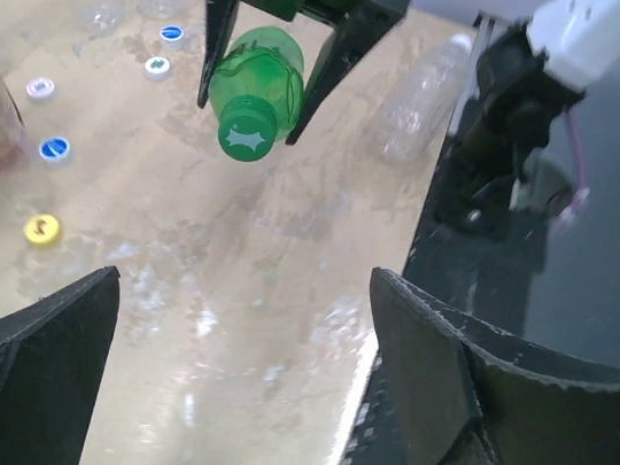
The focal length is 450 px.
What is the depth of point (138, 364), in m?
0.353
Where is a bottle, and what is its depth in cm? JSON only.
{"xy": [256, 85], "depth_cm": 25.1}
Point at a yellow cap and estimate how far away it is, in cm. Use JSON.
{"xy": [43, 230], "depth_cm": 39.9}
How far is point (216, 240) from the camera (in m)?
0.420
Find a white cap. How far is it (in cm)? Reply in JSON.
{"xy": [157, 69], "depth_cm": 52.9}
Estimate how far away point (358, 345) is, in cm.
37.8
